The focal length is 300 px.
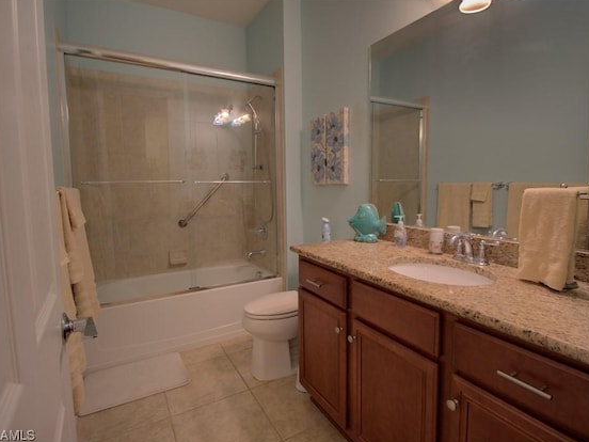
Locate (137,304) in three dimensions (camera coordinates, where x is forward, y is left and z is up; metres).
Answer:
(2.21, 1.13, -0.60)

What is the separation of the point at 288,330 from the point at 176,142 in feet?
6.48

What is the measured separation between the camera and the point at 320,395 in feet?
5.01

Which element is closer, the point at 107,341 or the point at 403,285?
the point at 403,285

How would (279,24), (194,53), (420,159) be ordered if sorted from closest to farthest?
(420,159) < (279,24) < (194,53)

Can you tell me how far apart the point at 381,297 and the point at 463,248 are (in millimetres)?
520

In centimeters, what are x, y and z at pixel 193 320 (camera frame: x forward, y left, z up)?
(239, 78, -78)

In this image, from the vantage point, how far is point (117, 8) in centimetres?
265

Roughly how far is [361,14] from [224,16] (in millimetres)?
1659

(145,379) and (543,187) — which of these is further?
(145,379)

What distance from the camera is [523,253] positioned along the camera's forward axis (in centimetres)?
101

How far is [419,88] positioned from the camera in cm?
157

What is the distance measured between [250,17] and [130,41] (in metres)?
1.11

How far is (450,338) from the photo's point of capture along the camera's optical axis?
88cm

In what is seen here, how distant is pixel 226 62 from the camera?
3.11m

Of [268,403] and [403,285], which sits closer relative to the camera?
[403,285]

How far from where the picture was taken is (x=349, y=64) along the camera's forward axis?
6.59 ft

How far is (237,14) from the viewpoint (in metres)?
2.89

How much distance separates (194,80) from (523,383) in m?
2.94

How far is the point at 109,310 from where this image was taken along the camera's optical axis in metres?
2.12

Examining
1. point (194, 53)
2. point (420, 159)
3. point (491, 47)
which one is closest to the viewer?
point (491, 47)

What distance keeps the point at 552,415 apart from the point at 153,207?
2893 millimetres

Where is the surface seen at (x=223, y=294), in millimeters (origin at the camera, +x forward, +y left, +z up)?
(2498, 579, -600)
